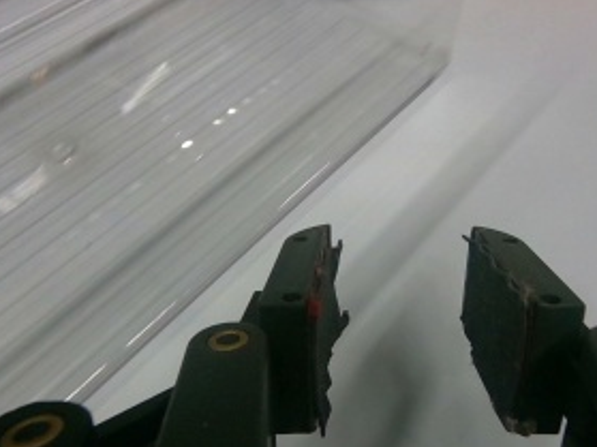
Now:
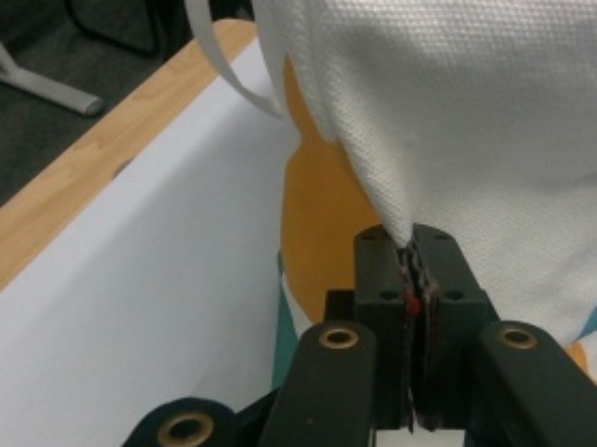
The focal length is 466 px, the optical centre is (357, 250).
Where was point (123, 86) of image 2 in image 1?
out of view
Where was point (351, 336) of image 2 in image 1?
on the gripper
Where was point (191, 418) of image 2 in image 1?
on the gripper
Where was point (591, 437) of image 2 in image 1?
on the gripper
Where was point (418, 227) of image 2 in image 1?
moved
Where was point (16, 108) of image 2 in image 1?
out of view
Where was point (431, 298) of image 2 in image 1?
on the gripper
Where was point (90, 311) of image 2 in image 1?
out of view
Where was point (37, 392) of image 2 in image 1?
out of view
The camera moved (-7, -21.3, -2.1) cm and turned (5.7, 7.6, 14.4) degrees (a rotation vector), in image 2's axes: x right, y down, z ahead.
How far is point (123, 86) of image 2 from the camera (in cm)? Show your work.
Match in image 1: out of view, so can't triangulate
Depth by eye ~ 146.4 cm
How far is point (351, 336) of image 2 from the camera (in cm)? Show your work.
Match in image 1: it moves with the camera, so can't triangulate
Depth by eye ~ 7.4 cm
